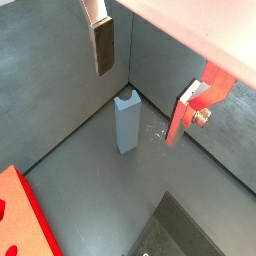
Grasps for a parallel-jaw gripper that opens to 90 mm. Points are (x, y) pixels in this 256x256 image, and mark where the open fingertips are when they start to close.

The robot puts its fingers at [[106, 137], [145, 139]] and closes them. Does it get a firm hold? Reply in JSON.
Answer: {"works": false, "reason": "misses"}

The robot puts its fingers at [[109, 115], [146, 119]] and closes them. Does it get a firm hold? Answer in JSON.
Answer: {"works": true}

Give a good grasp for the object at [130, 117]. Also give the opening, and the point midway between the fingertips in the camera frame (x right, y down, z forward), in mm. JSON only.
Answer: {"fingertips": [[105, 128], [149, 108]], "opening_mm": 84, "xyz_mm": [5, -15, 274]}

